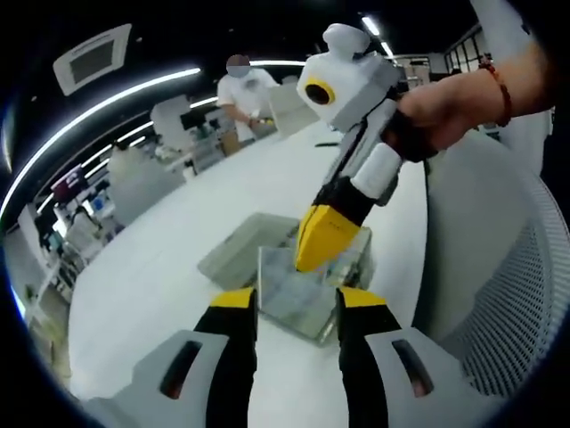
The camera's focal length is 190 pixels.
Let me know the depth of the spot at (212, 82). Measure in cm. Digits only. 387.0
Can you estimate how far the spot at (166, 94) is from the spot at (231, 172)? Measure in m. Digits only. 4.900
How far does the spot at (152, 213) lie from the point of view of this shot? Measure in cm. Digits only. 76.4
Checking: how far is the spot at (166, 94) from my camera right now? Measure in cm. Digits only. 350.6
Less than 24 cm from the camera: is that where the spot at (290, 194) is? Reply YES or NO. NO.
